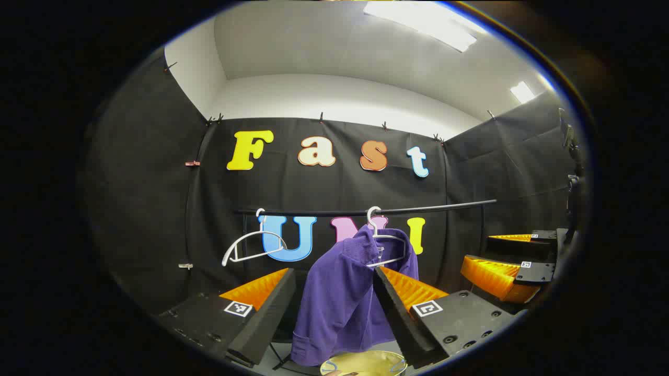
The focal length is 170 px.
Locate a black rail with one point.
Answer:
(429, 208)

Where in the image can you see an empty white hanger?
[251,249]

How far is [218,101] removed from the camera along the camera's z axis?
138.3 cm

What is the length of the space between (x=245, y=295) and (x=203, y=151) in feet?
4.067

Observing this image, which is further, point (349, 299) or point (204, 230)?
point (204, 230)

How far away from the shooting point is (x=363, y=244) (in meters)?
0.394

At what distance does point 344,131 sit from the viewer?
1.144 meters

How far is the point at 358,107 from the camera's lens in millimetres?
1704

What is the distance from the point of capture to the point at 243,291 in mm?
89

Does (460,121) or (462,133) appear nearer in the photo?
(462,133)

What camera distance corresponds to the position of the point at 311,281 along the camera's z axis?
34.4 cm

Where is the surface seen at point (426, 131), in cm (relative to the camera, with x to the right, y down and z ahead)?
(94.2, -67.5, 142.3)

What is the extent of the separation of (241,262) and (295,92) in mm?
1945

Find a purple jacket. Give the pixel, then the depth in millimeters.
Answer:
(335,308), 339 millimeters

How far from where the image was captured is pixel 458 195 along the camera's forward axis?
1017mm

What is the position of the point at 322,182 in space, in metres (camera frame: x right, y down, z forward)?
(-0.072, -0.049, 0.998)

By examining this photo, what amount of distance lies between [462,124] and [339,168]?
8.401 ft

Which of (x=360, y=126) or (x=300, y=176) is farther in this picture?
(x=360, y=126)

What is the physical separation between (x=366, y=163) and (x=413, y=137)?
1.967ft

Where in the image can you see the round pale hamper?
(366,362)

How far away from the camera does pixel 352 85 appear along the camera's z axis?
183.0 centimetres
